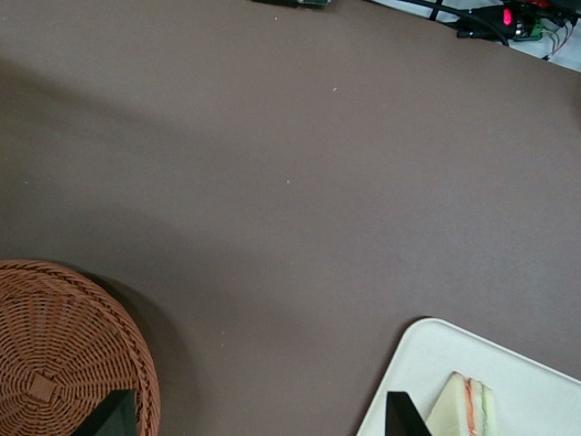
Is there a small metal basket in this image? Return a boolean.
False
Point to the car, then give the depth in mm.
This photo doesn't show any car.
